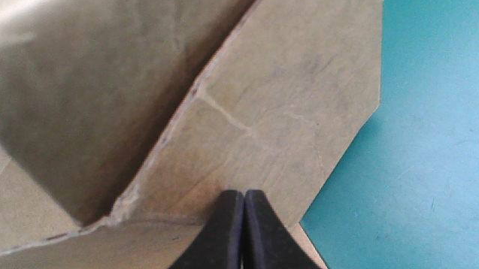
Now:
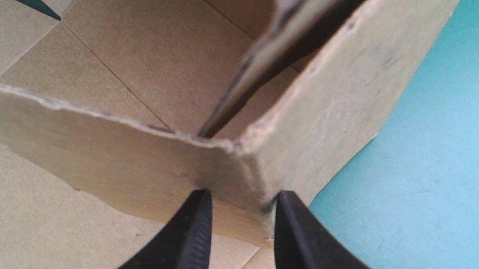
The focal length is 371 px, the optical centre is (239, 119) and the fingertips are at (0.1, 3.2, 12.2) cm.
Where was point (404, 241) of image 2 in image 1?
[455, 195]
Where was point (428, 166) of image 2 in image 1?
[459, 117]
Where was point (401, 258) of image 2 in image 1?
[455, 211]
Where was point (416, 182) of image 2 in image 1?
[452, 135]
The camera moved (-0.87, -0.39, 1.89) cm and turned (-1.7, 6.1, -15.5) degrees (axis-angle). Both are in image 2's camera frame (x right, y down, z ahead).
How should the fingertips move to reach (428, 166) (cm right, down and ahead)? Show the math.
Same point in image 1: (459, 117)
Lens distortion: small
Without the rotation = (459, 117) rotated by (1.7, -6.1, 15.5) degrees = (403, 157)
Parallax in x = 403 − 428 = -25 px
Pixels from centre = 403 − 239 = 164 px
Depth = (focal length × move right − pixels from centre × move ahead) ÷ parallax = (371 × (-0.87) − 164 × 1.89) ÷ (-25) = (-322.77 − 309.96) ÷ (-25) = -632.73 ÷ (-25) = 25.3 cm
Right of the camera = (x − centre x) × depth ÷ focal length = (428 − 239) × 25.3 ÷ 371 = 12.9 cm
Down from the camera = (y − centre y) × depth ÷ focal length = (166 − 119) × 25.3 ÷ 371 = 3.2 cm
Offset = (right, down, depth) − fingertips = (12.9, 3.2, 25.3) − (0.1, 3.2, 12.2) = (12.8, 0.0, 13.1) cm
Between the fingers? no
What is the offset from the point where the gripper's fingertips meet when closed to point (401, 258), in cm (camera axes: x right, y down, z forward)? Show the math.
Same point in image 1: (455, 211)
Lens distortion: small
Without the rotation = (455, 211) rotated by (1.7, -6.1, 15.5) degrees = (375, 241)
Parallax in x = 375 − 401 = -26 px
Pixels from centre = 375 − 239 = 136 px
Depth = (focal length × move right − pixels from centre × move ahead) ÷ parallax = (371 × (-0.87) − 136 × 1.89) ÷ (-26) = (-322.77 − 257.04) ÷ (-26) = -579.81 ÷ (-26) = 22.3 cm
Right of the camera = (x − centre x) × depth ÷ focal length = (401 − 239) × 22.3 ÷ 371 = 9.7 cm
Down from the camera = (y − centre y) × depth ÷ focal length = (258 − 119) × 22.3 ÷ 371 = 8.4 cm
Offset = (right, down, depth) − fingertips = (9.7, 8.4, 22.3) − (0.1, 3.2, 12.2) = (9.6, 5.2, 10.1) cm
Between the fingers? no
